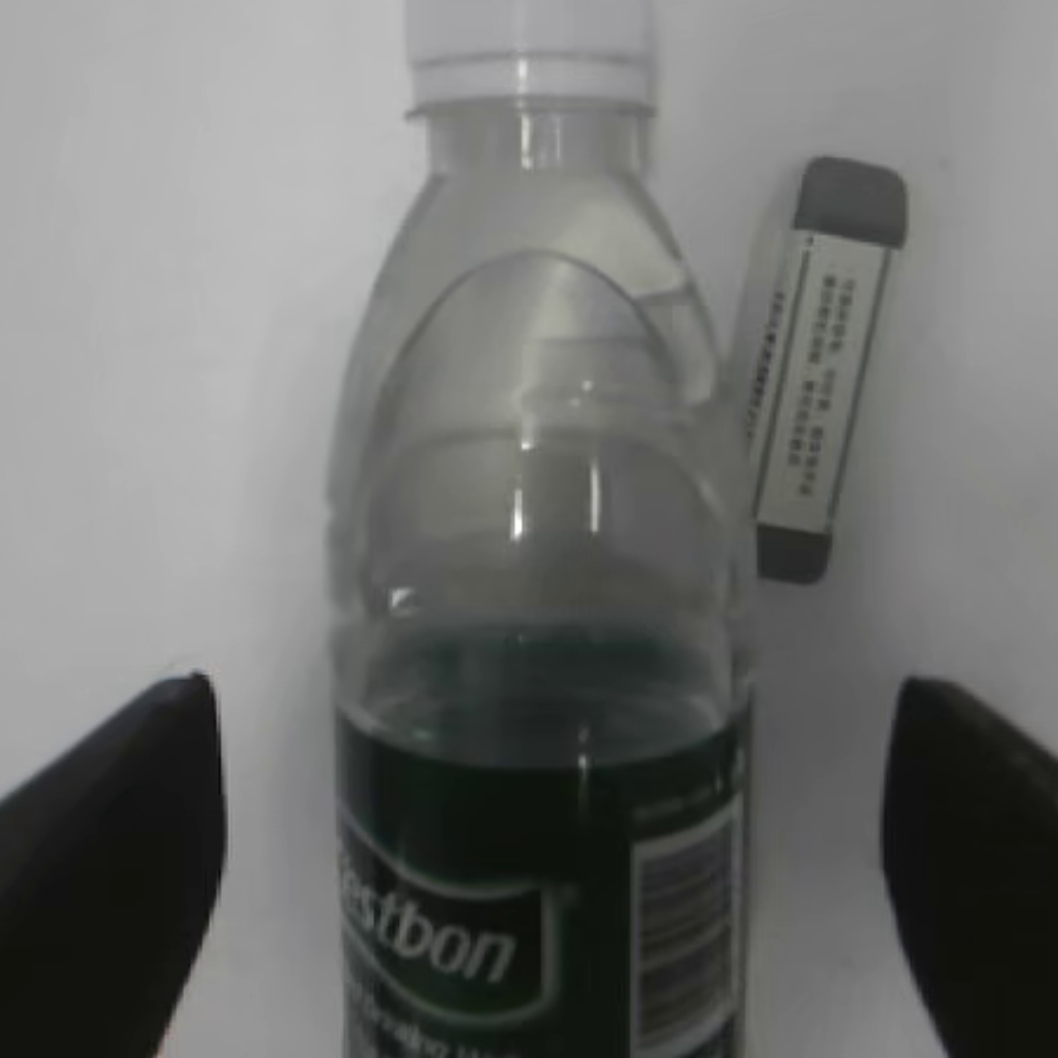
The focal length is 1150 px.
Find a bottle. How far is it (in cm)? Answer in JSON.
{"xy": [539, 527], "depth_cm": 14.3}
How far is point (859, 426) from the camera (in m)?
0.19
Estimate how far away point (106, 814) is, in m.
0.09
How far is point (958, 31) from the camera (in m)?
0.18
